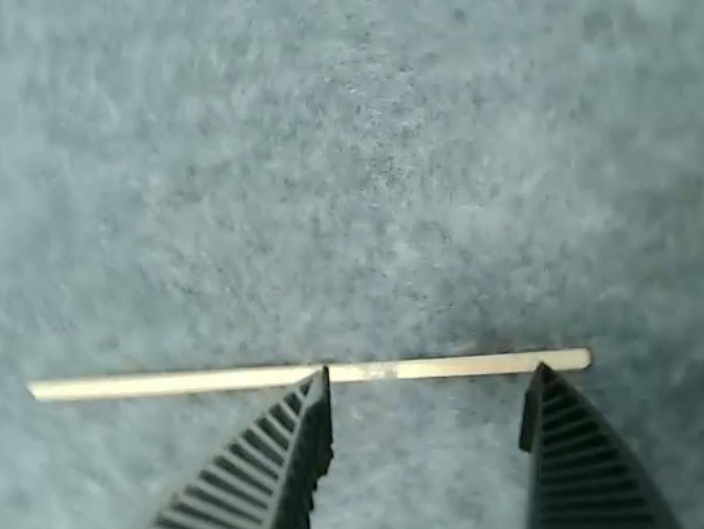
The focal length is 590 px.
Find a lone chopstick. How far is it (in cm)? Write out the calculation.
Pixel: (171, 381)
Opposite edges: (29, 392), (591, 358)
Size in pixels = sqrt((591 - 29)**2 + (392 - 358)**2) = 563 px
Actual size ~ 17.5 cm
Depth = focal length * actual size / size in pixels = 590 * 17.5 / 563 = 18.3 cm
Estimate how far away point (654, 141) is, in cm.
15.8
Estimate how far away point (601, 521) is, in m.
0.086
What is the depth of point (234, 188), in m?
0.192
